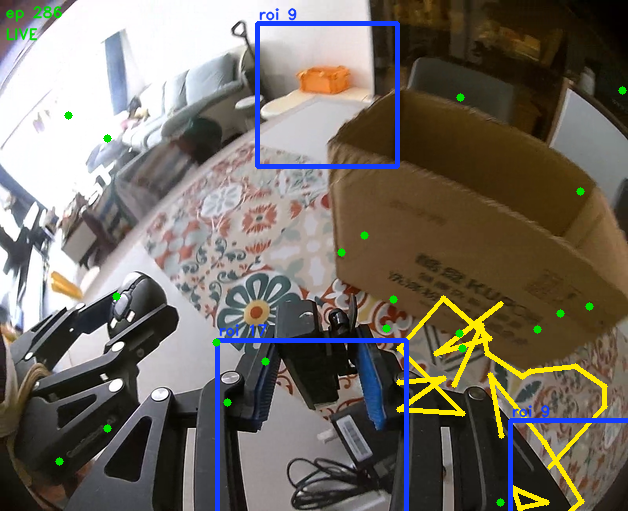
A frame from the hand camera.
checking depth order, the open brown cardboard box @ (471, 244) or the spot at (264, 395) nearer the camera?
the spot at (264, 395)
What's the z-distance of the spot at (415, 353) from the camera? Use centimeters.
approximately 20.0 cm
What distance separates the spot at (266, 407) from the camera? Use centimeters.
approximately 7.1 cm
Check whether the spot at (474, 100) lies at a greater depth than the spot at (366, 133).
yes
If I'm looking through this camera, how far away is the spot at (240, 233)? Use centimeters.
approximately 30.3 cm
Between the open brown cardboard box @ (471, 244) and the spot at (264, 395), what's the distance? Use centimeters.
approximately 11.8 cm
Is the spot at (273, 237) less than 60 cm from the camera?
yes
